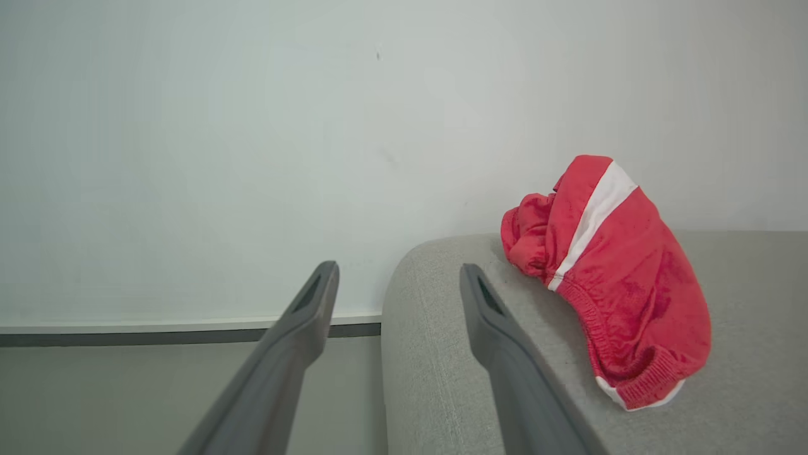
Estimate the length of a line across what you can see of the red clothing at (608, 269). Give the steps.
Real size ≈ 20.8 cm
Opposite edges: (553, 193), (687, 378)
Apparent size = sqrt((687 - 553)^2 + (378 - 193)^2) = 228 px
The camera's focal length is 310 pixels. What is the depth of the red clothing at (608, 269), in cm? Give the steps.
Distance = focal length * real size / apparent size = 310 * 20.8 / 228 = 28.3 cm
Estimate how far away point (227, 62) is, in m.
0.46
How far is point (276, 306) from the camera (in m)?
0.69
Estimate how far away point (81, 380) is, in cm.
58.9
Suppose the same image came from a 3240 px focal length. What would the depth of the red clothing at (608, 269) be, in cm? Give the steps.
Distance = focal length * real size / apparent size = 3240 * 20.8 / 228 = 295.6 cm
